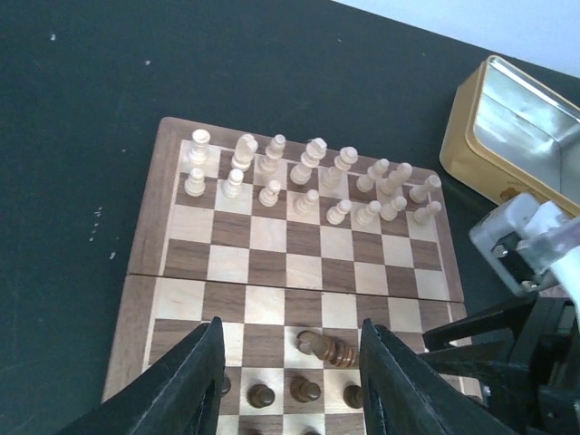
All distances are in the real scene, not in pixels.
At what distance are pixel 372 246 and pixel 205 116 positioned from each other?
8.06 inches

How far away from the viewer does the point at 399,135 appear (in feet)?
1.404

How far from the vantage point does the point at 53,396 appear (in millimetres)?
225

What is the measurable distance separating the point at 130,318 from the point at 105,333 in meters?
0.030

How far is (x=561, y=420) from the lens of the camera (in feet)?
0.462

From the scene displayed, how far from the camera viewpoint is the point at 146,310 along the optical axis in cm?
24.1

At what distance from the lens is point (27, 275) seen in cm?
24.8

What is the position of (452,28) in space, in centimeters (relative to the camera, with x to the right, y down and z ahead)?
(27.3, -32.5, 59.5)

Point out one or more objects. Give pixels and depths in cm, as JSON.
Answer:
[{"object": "board", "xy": [272, 263], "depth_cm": 28.4}]

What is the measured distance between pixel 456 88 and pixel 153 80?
0.411m

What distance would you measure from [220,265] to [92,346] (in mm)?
102

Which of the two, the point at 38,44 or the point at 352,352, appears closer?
the point at 352,352

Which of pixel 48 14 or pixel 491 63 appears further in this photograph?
pixel 491 63

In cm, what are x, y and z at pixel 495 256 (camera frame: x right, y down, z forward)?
(9.6, 1.7, 16.6)

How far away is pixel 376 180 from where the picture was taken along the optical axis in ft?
1.163

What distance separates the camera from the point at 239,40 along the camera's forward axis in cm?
41.0

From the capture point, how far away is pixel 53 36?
1.100ft

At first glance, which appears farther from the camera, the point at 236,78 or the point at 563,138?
the point at 563,138
